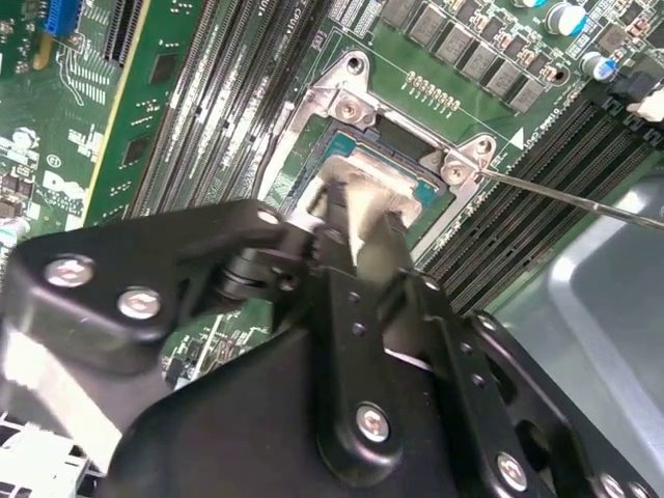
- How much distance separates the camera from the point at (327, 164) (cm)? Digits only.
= 15.2
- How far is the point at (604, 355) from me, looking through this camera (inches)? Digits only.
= 5.8
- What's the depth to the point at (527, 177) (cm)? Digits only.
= 15.8
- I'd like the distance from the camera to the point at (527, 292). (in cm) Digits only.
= 18.9
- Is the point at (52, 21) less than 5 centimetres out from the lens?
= Nope.
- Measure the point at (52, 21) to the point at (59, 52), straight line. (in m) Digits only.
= 0.017
